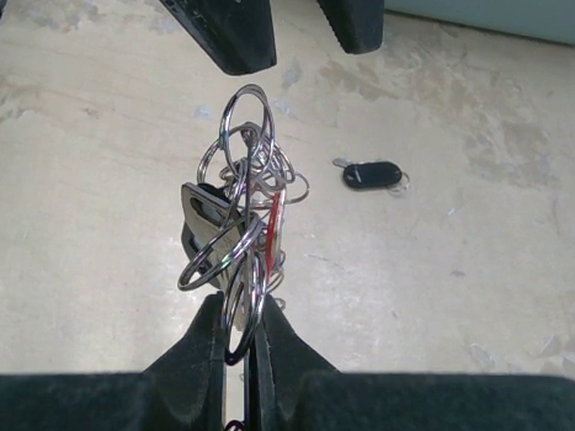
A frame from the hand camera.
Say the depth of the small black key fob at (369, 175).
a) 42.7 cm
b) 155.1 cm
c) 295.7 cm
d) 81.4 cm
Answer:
a
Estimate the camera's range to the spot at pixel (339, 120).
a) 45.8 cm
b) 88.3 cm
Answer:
a
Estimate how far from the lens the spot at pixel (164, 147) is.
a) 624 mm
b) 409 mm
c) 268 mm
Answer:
b
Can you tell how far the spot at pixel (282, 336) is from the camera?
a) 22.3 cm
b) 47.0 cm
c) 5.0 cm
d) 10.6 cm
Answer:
d
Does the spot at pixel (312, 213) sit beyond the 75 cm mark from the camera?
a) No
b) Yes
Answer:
a
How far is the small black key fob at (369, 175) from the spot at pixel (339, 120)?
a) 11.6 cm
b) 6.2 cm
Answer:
b
